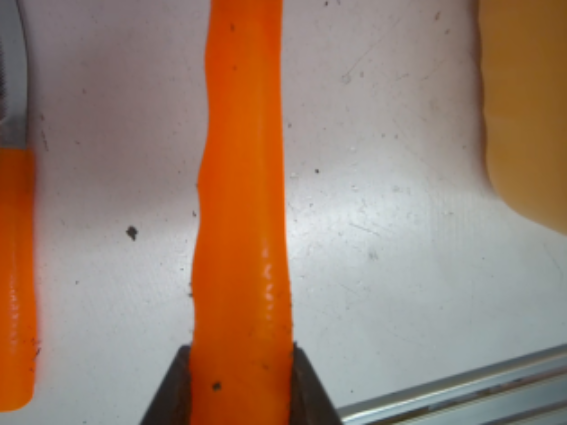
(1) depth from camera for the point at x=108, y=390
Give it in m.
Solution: 0.187 meters
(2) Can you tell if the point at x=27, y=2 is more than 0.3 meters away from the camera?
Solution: no
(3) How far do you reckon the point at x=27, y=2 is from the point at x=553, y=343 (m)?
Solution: 0.376 meters
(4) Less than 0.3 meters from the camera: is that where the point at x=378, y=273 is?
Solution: yes
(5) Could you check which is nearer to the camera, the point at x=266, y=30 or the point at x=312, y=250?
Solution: the point at x=266, y=30
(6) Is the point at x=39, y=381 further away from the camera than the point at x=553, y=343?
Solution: no
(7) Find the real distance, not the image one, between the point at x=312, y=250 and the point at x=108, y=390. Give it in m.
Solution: 0.157 meters
